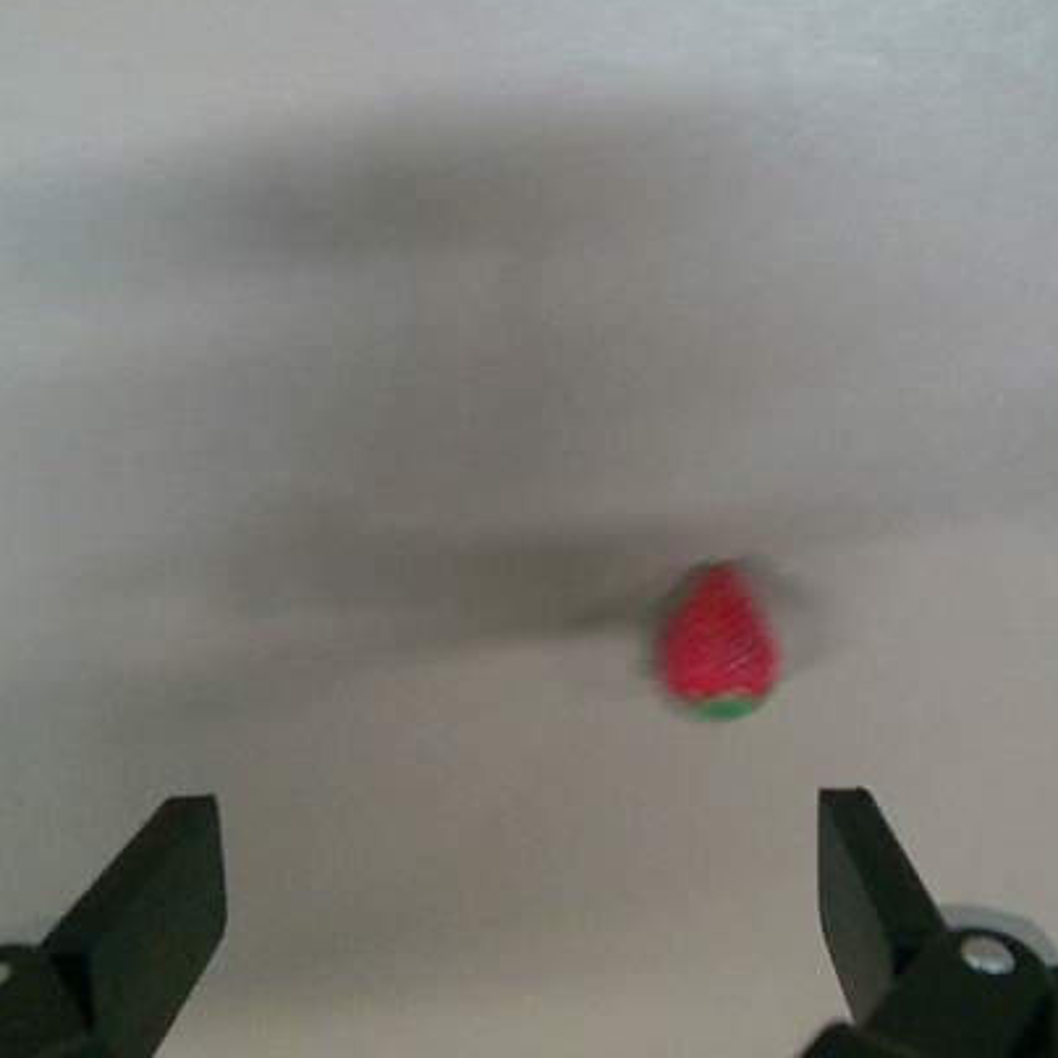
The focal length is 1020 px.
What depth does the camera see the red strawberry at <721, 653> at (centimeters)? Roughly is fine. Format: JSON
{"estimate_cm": 24}
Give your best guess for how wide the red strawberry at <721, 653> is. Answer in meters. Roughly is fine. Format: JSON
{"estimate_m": 0.03}
